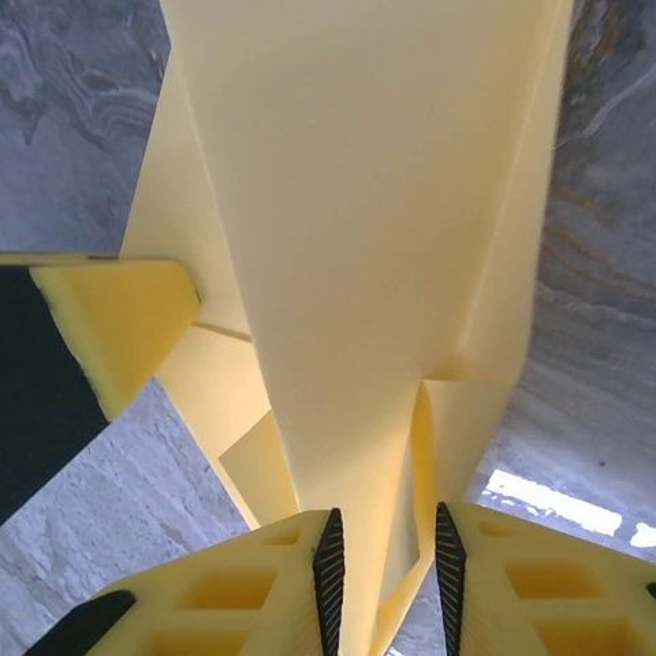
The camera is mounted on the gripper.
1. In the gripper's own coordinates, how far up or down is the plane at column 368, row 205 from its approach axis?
up 4.7 cm
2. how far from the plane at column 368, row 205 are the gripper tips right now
approximately 6.6 cm
